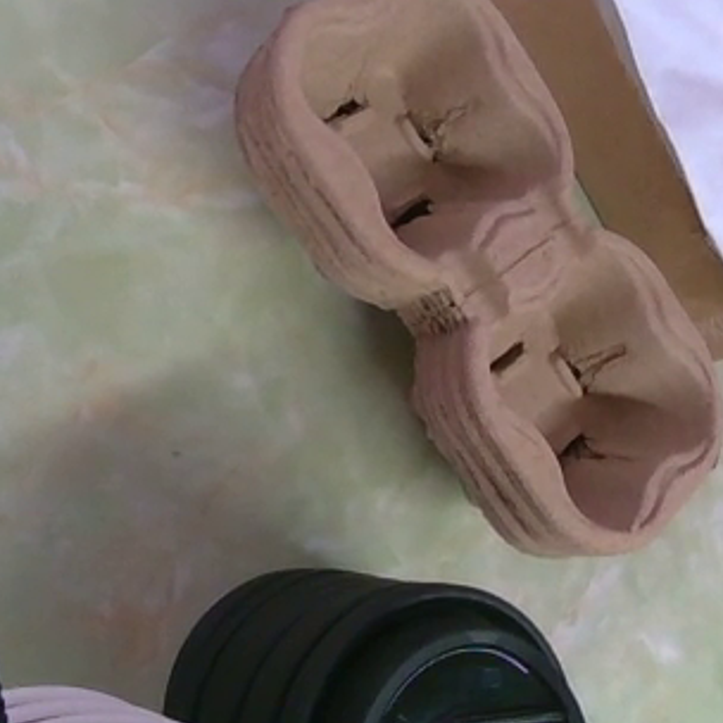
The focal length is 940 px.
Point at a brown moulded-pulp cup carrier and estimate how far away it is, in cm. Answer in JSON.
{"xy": [403, 131], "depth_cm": 35.5}
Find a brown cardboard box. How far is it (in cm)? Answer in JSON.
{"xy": [624, 160], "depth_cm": 41.7}
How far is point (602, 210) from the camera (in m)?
0.441
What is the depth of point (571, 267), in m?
0.344
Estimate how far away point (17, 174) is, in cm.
30.7
